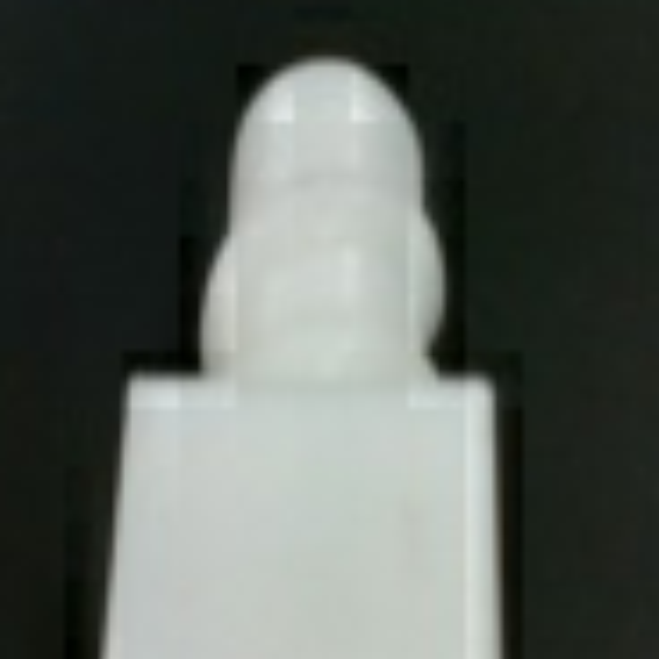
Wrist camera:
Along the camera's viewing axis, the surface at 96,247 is 5.4 in out.
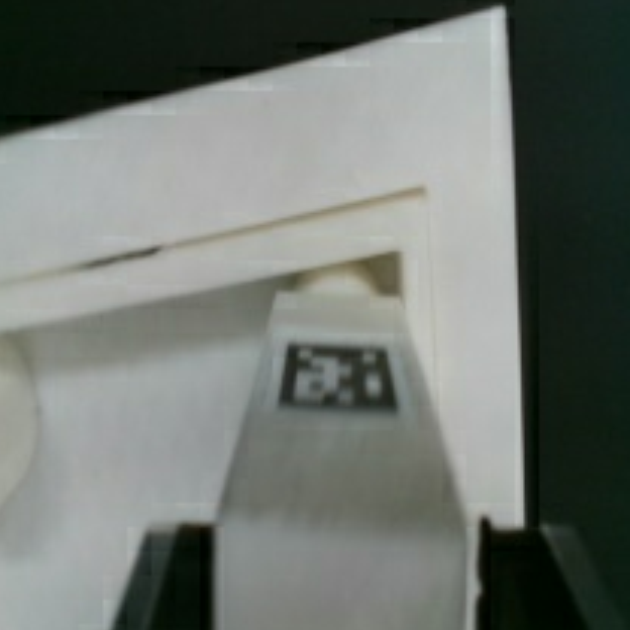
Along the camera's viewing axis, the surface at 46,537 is 6.5 in out.
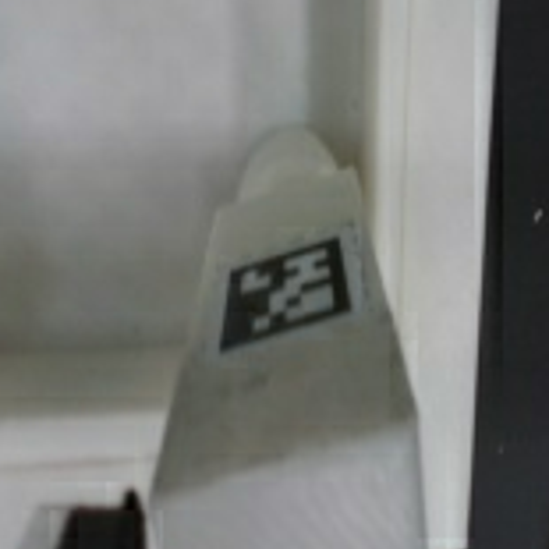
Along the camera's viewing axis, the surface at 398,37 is 5.0 in out.
